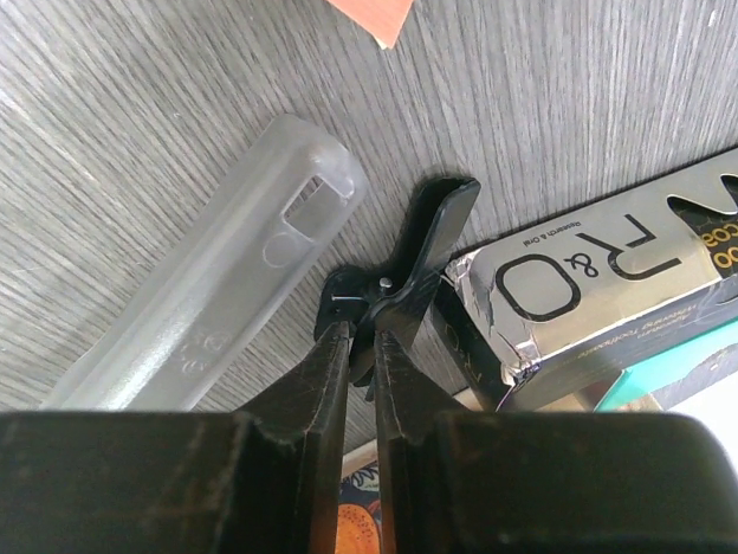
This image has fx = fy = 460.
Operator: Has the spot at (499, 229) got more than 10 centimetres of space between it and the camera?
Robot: yes
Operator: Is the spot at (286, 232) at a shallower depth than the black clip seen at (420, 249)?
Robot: yes
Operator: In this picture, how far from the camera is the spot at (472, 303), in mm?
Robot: 156 millimetres
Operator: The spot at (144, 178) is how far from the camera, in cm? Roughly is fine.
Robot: 11 centimetres
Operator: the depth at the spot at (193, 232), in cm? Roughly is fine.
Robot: 11 centimetres
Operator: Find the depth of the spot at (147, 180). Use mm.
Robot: 107 millimetres
